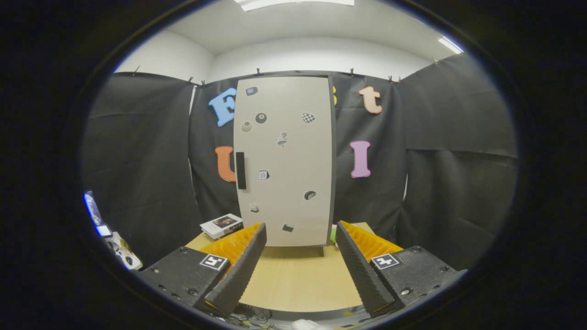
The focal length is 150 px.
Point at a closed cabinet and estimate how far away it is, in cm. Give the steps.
Location: (284, 160)
Edges: (233, 159), (335, 160)
Span in the image = sqrt((335 - 233)^2 + (160 - 159)^2) = 102 px
Actual span ≈ 38.8 cm
Distance from the camera = focal length * actual span / span in the image = 150 * 38.8 / 102 = 57.1 cm
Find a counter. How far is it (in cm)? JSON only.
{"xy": [293, 279], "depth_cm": 47.5}
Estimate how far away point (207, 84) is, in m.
1.003
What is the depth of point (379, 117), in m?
1.005
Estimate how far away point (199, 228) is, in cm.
104.5
